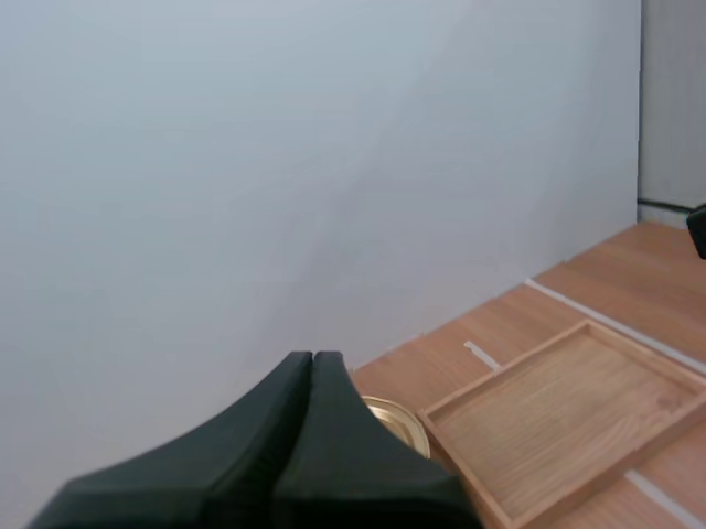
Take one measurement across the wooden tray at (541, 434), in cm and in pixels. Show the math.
Actual size ≈ 16.4 cm
Opposite edges: (530, 351), (613, 479)
Size in the image = √((613 - 530)² + (479 - 351)²) = 153 px
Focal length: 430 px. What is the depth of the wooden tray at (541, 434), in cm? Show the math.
Distance = focal length × actual size / size in the image = 430 × 16.4 / 153 = 46.1 cm
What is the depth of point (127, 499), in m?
0.045
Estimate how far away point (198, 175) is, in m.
0.446
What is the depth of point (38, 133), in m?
0.380
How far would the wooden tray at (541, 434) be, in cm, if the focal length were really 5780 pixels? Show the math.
Distance = focal length × actual size / size in the image = 5780 × 16.4 / 153 = 619.6 cm
